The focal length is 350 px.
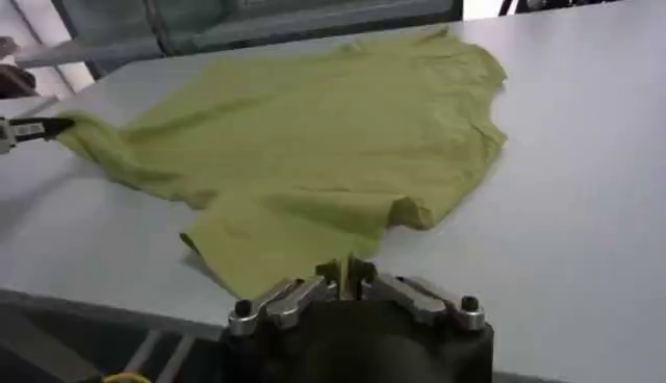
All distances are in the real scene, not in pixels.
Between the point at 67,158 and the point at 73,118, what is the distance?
3.02 inches

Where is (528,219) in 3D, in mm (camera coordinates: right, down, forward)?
(130, 14, 233)

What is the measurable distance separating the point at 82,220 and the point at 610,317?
0.425 metres

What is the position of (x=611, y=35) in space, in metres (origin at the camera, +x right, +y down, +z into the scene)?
(0.339, -0.200, 0.422)

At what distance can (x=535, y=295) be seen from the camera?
0.191 metres

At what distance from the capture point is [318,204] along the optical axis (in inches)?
10.33

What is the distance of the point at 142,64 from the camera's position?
2.623 feet

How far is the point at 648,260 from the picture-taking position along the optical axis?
194 mm

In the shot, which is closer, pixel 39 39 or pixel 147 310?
pixel 147 310

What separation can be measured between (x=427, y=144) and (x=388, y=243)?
0.401 ft

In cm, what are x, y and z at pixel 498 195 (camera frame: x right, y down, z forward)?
(12.0, -0.2, 25.5)

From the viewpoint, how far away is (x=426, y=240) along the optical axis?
0.235 m

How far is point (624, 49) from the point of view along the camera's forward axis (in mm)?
389

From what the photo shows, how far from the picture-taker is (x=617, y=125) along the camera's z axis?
0.951 feet

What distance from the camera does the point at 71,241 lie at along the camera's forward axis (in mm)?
313

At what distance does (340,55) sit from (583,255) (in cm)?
46.0

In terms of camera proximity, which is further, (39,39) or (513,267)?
(39,39)

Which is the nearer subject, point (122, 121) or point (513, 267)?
point (513, 267)

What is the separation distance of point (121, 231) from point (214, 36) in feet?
3.681

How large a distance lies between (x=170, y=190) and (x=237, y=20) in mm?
1197

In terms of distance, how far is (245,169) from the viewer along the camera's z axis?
0.345m

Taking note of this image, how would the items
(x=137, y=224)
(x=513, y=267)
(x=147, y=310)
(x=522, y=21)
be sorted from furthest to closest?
(x=522, y=21)
(x=137, y=224)
(x=147, y=310)
(x=513, y=267)

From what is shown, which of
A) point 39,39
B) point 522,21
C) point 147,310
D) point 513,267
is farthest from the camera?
point 39,39
